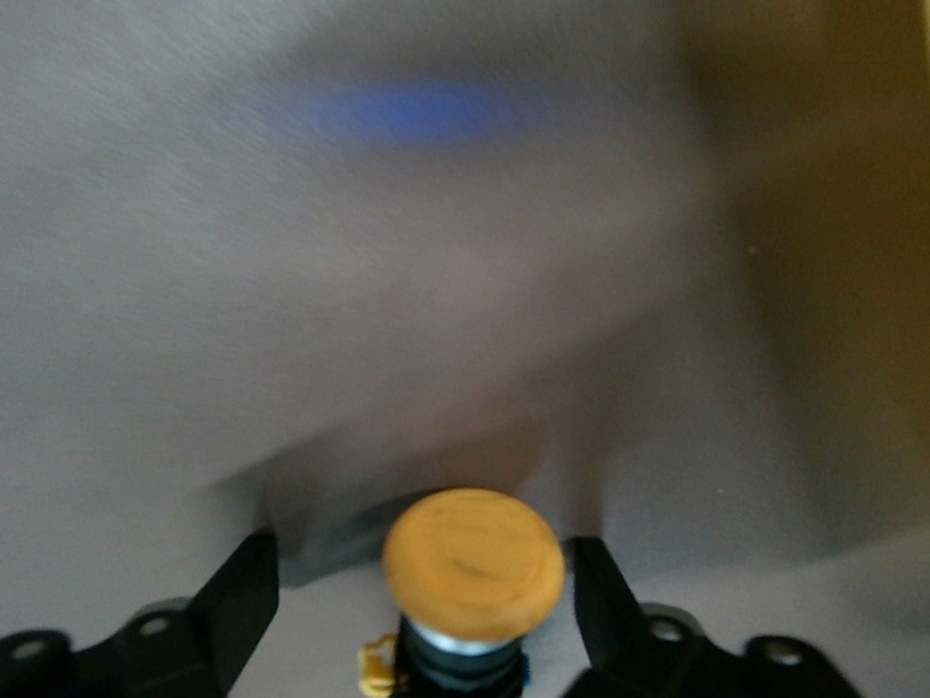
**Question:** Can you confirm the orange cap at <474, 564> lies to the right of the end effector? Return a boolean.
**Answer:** true

